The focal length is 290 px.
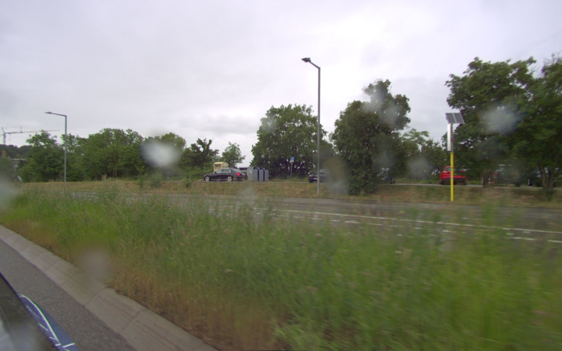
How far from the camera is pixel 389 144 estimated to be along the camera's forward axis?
16.2 m

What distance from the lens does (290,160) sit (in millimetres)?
38750

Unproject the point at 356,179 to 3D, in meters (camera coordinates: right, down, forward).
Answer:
(4.78, 0.27, 17.60)

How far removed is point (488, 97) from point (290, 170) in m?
30.9

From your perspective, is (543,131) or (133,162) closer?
(543,131)

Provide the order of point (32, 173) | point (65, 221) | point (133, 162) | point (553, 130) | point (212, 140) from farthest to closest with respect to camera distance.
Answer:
point (32, 173), point (133, 162), point (212, 140), point (553, 130), point (65, 221)

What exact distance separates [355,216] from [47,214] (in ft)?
32.6

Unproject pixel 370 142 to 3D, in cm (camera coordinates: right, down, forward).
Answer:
(541, -180, 1686)

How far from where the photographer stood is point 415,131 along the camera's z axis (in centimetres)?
3051

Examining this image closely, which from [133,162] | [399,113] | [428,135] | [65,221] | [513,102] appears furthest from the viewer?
[133,162]

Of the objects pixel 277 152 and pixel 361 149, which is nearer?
pixel 361 149

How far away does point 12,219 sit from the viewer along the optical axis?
9.02 m

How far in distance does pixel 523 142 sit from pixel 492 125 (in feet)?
5.02

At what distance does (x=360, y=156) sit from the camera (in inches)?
672

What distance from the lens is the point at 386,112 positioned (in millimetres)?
15766

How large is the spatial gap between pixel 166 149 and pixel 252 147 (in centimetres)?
1124

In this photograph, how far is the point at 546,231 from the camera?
2.37 m

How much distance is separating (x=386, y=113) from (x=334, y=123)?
11.7m

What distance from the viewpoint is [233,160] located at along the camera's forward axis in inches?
1594

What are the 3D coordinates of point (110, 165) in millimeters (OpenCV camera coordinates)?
(-28513, -1596, 50230)

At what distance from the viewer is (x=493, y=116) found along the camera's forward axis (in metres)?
13.5

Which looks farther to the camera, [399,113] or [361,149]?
[361,149]

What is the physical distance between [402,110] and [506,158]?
5078 millimetres
